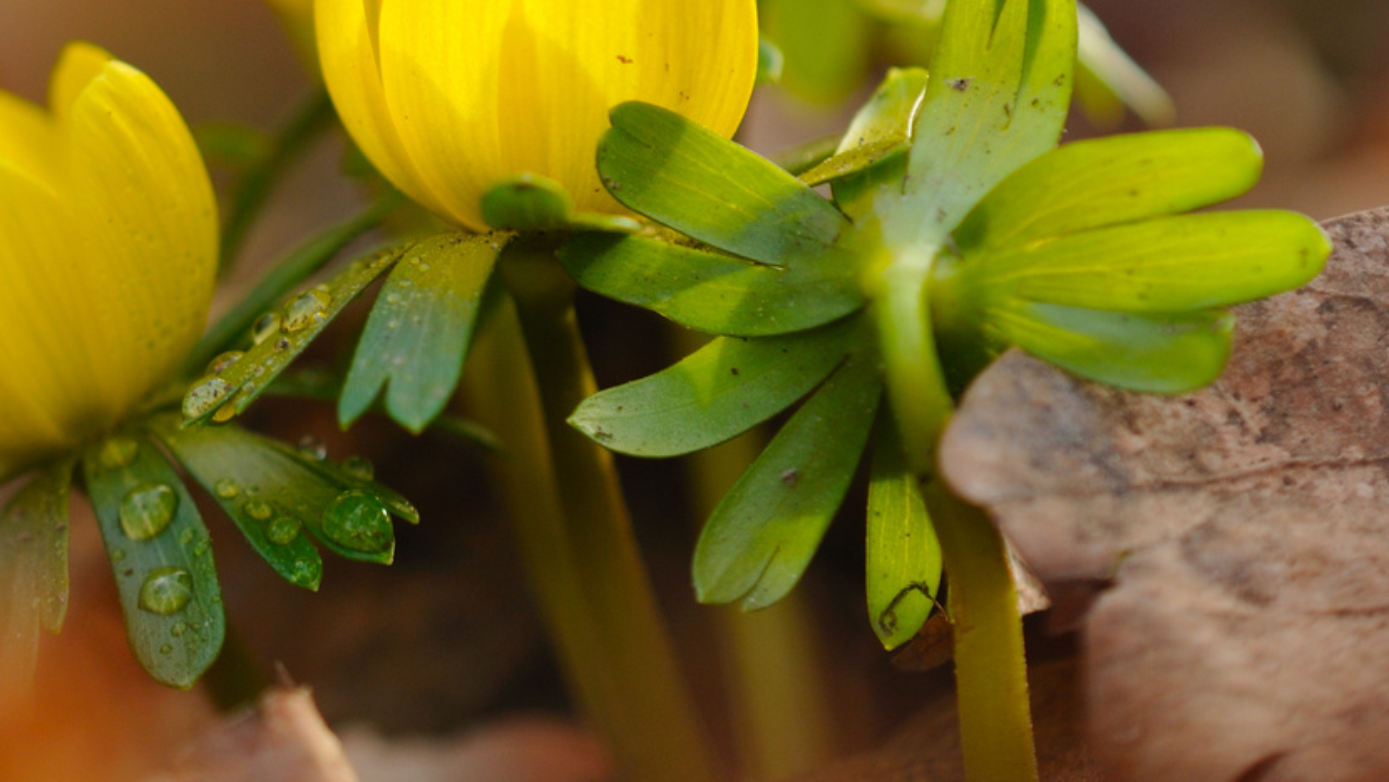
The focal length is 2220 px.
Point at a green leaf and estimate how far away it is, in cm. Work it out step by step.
Location: (1147, 263)
Opposite edges: (939, 283), (1331, 246)
Size in pixels = sqrt((1331 - 939)^2 + (283 - 246)^2) = 394 px
Actual size: about 1.8 cm
Distance from the camera = focal length * actual size / size in pixels = 2220 * 1.8 / 394 = 10.1 cm
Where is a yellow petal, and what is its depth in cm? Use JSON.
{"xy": [635, 19], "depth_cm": 11.1}
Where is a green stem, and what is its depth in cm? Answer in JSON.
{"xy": [973, 623], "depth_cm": 10.6}
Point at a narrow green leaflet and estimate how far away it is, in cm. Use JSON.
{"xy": [986, 92], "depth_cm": 11.1}
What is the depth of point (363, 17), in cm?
11.4
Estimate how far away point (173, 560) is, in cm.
11.7
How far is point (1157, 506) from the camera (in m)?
0.105
